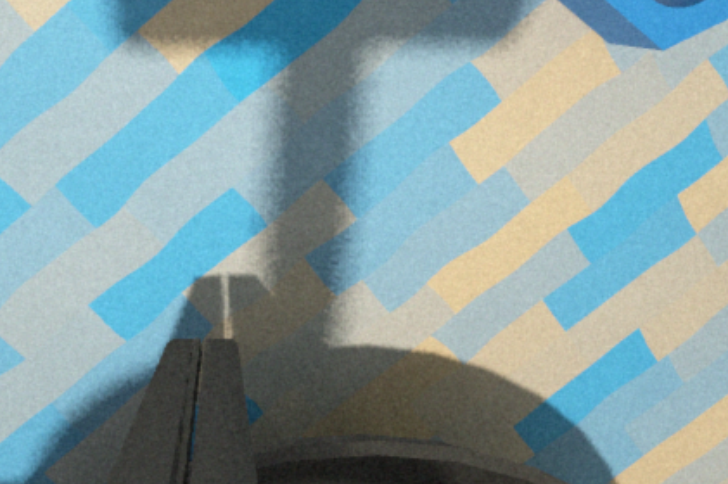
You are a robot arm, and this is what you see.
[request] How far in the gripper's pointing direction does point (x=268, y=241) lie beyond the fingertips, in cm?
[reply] ~3.2 cm
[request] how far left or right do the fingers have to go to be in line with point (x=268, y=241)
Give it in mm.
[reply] 11 mm right
